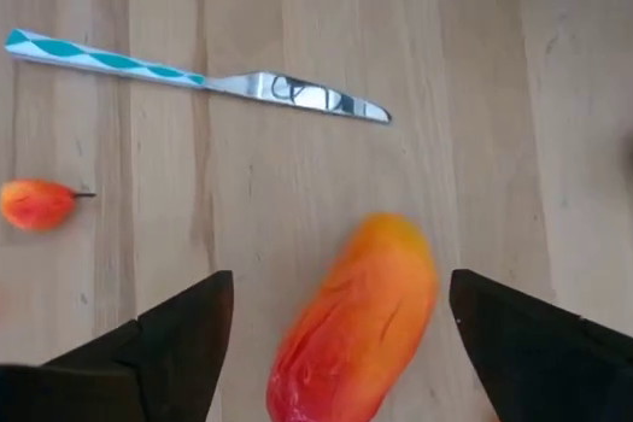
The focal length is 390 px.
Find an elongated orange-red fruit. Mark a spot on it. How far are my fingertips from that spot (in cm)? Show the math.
Where the fingertips would meet: pixel (342, 285), depth ≈ 10.9 cm
Elongated orange-red fruit: pixel (357, 326), depth ≈ 16.7 cm
Ahead = object depth − fingertip depth = 16.7 − 10.9 = 5.8 cm
Right of the fingertips ≈ 1.2 cm
Down from the fingertips ≈ 2.8 cm
Total distance = √(ahead² + right² + down²) = √(5.8² + 1.2² + 2.8²) = 6.6 cm
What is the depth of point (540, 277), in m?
0.21
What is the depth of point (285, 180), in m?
0.23
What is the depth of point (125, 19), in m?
0.24
